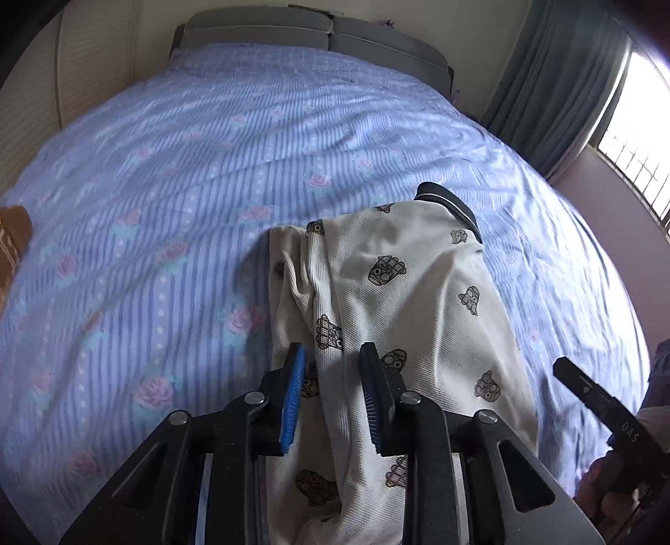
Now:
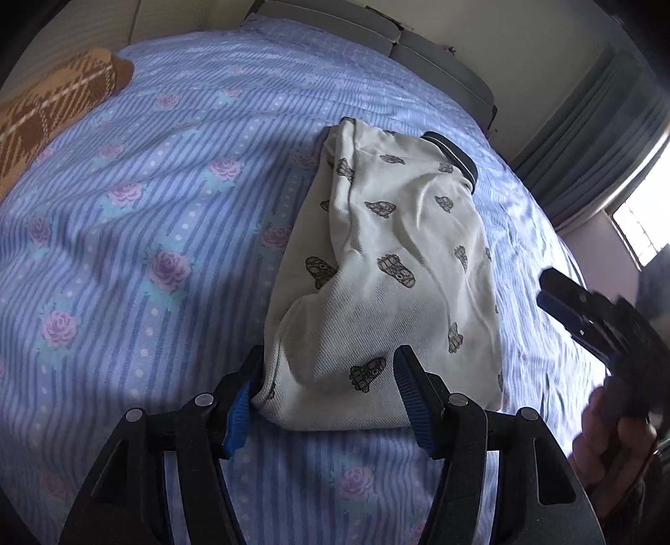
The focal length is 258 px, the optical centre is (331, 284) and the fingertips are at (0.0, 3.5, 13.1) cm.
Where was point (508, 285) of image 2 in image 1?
[535, 336]
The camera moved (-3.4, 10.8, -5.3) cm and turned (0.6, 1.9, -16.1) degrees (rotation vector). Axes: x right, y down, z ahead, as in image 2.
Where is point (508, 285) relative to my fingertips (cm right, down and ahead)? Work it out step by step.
Match in image 1: (535, 336)
Lens distortion: too large to triangulate
Depth ~ 24.9 cm
Right of the camera ~ 20.6 cm
Down from the camera ~ 0.1 cm
From the fingertips = (right, down, depth) - fingertips = (20.6, 0.1, 24.9) - (0.0, 3.5, 13.1) = (20.6, -3.4, 11.8) cm
Between the fingers? no
